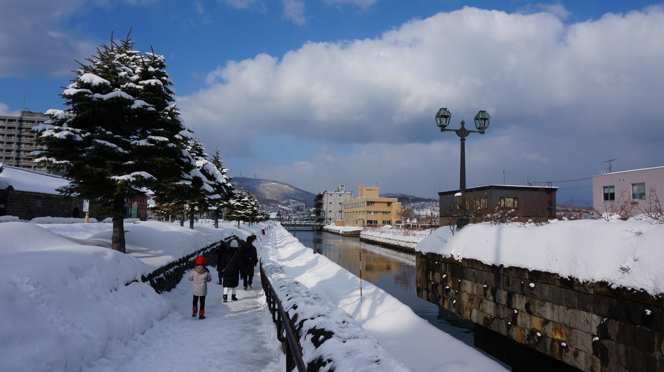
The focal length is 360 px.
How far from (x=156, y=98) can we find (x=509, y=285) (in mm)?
12161

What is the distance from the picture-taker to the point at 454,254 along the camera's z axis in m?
11.0

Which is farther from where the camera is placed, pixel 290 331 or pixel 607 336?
pixel 607 336

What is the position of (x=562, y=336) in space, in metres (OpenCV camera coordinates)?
(4.46, 2.91, 6.96)

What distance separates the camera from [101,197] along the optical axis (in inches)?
482

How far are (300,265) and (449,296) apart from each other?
13.7 meters

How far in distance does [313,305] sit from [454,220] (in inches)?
340

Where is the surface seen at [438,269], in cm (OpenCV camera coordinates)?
(359, 281, 1210)

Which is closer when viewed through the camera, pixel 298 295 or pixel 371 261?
pixel 298 295

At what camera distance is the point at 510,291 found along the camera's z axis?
848 cm

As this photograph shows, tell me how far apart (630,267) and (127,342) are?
836 centimetres

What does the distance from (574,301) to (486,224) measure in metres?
4.29

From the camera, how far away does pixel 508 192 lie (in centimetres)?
4809

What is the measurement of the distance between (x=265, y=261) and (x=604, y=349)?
1270cm

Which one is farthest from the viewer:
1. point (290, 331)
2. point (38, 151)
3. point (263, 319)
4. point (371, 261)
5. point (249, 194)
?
point (249, 194)

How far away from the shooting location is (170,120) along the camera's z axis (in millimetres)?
12602

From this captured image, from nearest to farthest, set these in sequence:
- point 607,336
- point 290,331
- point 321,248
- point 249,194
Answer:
1. point 290,331
2. point 607,336
3. point 321,248
4. point 249,194

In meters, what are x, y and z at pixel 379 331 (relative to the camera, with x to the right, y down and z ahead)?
(1.29, 3.94, 9.71)

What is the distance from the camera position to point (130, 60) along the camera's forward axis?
13305mm

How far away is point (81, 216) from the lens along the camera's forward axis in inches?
1788

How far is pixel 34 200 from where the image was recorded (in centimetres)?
3388

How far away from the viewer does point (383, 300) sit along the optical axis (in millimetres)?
12523

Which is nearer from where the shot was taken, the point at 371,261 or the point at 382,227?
the point at 371,261
